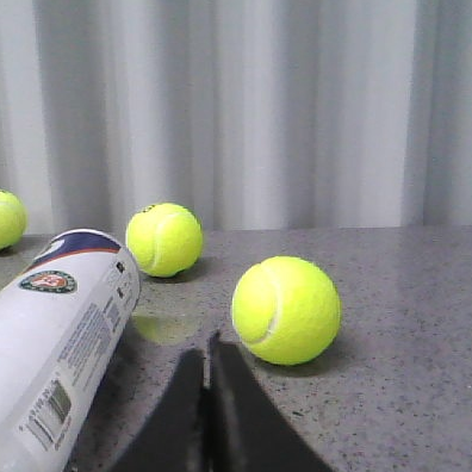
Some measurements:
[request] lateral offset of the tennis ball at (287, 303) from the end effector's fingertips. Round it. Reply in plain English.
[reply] It's 0.05 meters to the right.
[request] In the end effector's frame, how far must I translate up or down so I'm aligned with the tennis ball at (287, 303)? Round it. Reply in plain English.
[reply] Shift 0.09 meters down.
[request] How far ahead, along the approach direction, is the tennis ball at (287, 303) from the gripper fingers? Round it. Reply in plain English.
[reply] 0.20 meters in the pointing direction.
